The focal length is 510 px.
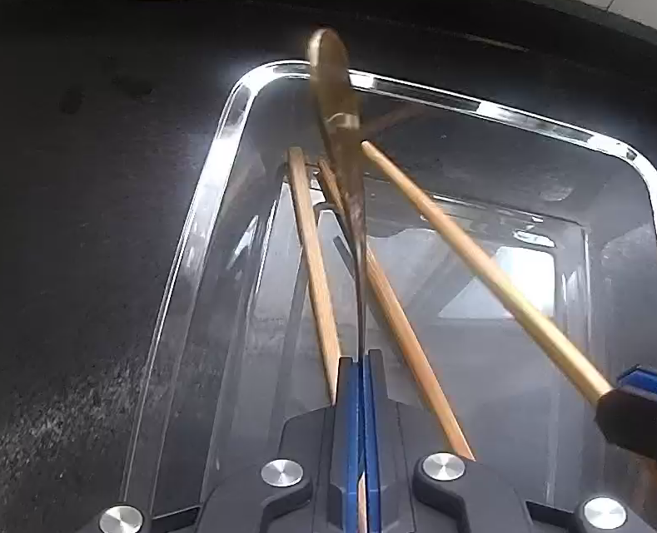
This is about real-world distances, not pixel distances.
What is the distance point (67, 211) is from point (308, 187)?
0.384ft

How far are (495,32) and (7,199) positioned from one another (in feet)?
0.991

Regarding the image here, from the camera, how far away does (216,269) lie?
0.185m

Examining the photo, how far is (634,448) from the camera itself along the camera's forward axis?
0.387 feet

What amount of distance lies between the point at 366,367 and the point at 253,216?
119 mm

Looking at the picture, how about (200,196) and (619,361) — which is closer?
(200,196)

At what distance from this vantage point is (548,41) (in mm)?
291

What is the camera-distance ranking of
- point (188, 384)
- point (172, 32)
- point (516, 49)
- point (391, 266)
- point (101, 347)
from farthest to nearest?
point (516, 49)
point (172, 32)
point (391, 266)
point (101, 347)
point (188, 384)

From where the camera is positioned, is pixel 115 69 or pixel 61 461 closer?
pixel 61 461

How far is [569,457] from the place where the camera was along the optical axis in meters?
0.201

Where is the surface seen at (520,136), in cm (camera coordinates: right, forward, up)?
(8.9, 22.1, 6.0)

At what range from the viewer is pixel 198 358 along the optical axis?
0.596 feet

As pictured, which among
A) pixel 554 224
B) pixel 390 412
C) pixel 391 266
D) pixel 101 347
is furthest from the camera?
pixel 554 224

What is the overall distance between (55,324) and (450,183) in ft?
0.645

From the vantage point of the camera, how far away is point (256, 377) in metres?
0.200

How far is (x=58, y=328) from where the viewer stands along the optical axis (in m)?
0.200

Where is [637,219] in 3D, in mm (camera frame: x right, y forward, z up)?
(150, 216, 22)

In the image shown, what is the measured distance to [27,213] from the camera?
0.714 feet

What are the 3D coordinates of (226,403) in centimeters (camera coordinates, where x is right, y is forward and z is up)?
(-4.1, 19.5, -5.4)

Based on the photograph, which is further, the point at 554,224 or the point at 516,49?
the point at 516,49

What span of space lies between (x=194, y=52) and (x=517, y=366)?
0.237 metres

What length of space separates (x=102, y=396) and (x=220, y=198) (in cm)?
9.6

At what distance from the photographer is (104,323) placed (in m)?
0.204
